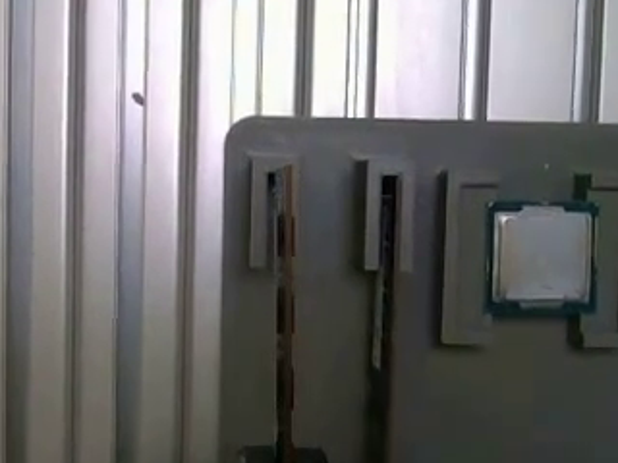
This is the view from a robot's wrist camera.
<question>What's the distance from my viewpoint to the processor at (543, 255)? Roughly is fine.</question>
<answer>256 mm.</answer>
<question>Looking at this photo, what's the depth of the spot at (333, 228)? Roughly is fine.</question>
<answer>261 mm.</answer>
<question>How far from the camera would you say the grey fixture at (533, 438) is? Roughly is fine.</question>
<answer>271 mm.</answer>
<question>How far off is the spot at (130, 292) from whoever took this picture? Roughly is fine.</question>
<answer>262 mm.</answer>
<question>Distance, the processor at (543, 255) to the grey fixture at (533, 438)? Roughly is fine.</question>
<answer>65 mm.</answer>
